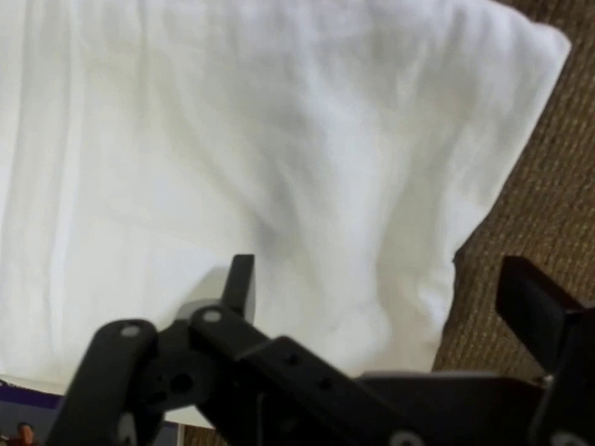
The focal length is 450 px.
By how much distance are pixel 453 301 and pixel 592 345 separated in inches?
3.12

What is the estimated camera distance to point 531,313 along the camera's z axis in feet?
0.459

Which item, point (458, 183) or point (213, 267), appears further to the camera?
point (213, 267)

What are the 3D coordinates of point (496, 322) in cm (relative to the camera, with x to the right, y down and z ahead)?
(7.8, 3.9, 17.9)

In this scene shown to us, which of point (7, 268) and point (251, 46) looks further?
point (7, 268)

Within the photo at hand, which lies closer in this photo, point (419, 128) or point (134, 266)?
point (419, 128)

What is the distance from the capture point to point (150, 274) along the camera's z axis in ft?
0.551

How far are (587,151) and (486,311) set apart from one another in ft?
0.222

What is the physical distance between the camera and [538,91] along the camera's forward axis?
0.132m

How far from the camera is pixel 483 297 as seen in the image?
177mm

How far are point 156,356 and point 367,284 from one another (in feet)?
0.269

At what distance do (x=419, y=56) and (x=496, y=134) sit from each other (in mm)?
33

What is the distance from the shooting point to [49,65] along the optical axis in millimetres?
150

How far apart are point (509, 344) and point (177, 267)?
0.437ft

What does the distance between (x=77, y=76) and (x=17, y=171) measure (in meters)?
0.042

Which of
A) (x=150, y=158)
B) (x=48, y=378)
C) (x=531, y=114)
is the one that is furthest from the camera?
(x=48, y=378)

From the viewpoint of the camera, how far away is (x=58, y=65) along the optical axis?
0.491 ft

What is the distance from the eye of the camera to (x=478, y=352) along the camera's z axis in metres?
0.183

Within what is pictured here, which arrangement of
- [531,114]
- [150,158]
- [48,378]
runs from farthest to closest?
1. [48,378]
2. [150,158]
3. [531,114]

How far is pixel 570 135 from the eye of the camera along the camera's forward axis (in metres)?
0.157

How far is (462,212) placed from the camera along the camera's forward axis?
0.487ft

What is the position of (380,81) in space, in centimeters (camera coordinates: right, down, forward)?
(2.6, -4.4, 14.2)

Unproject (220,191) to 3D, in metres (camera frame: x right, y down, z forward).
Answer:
(-0.027, -0.011, 0.158)
